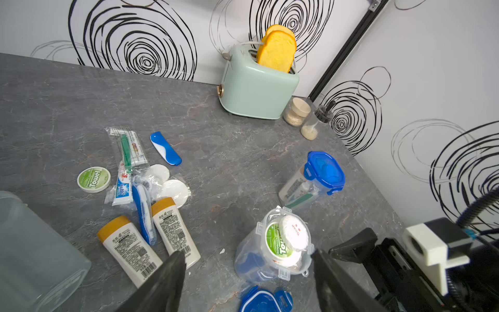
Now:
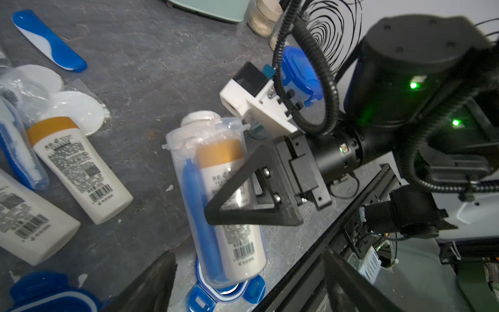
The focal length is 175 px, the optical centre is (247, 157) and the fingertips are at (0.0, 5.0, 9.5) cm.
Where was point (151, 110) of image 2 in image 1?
[214, 189]
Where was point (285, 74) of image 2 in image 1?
[310, 173]
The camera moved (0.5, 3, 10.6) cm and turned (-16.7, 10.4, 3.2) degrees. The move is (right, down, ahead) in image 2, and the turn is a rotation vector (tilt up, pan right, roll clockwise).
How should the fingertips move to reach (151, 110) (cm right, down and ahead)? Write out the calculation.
Match in image 1: (214, 189)
Lens distortion: small, but non-square pixels can throw off triangulation
Depth ~ 27.2 cm
Right of the camera ~ -15.0 cm
Down from the camera ~ -7.0 cm
From the fingertips = (right, down, depth) - fingertips = (-15.0, -7.0, 27.2) - (0.0, 5.0, 9.5) = (-15.0, -12.0, 17.7) cm
Is that point where the fingertips would close? no
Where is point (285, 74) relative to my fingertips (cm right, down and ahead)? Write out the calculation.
Match in image 1: (310, 173)
Lens distortion: small, but non-square pixels can throw off triangulation
Depth ~ 24.5 cm
Right of the camera ~ 5.3 cm
Down from the camera ~ -11.0 cm
From the fingertips = (right, down, depth) - fingertips = (5.3, -11.0, 24.5) - (0.0, 5.0, 9.5) = (5.3, -16.0, 15.0) cm
Is that point where the fingertips would close? no
